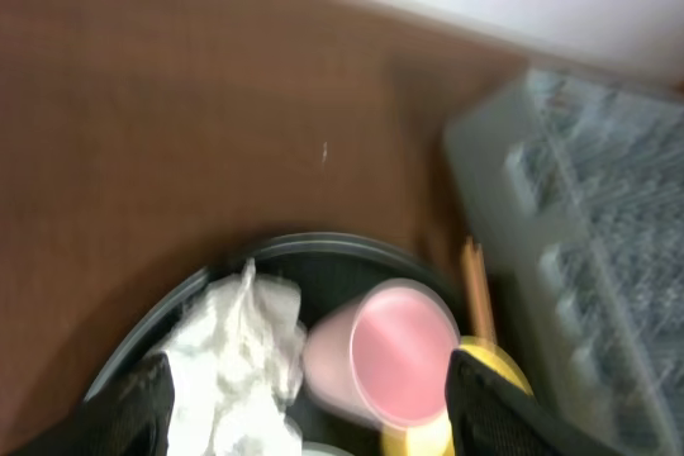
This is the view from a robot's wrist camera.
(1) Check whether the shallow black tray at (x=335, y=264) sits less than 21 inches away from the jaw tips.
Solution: yes
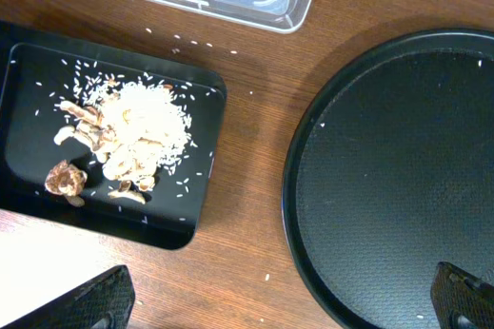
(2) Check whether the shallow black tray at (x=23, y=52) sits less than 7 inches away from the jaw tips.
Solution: no
